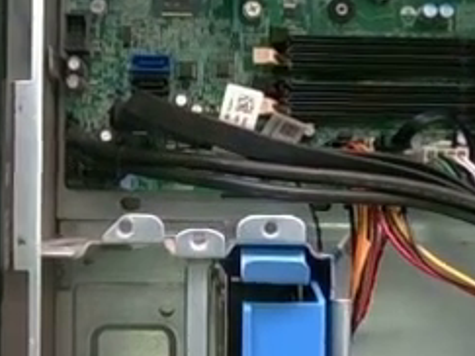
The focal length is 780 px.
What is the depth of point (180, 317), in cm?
34.5
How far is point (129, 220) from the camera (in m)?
0.19
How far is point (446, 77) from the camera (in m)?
0.33
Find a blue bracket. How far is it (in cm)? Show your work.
Position in the image: (284, 325)
Opposite edges: (243, 327), (327, 327)
Size in the image = 327 − 243 = 84 px
Physical size ≈ 2.1 cm
Distance = focal length × physical size ÷ size in the image = 780 × 2.1 ÷ 84 = 19.5 cm
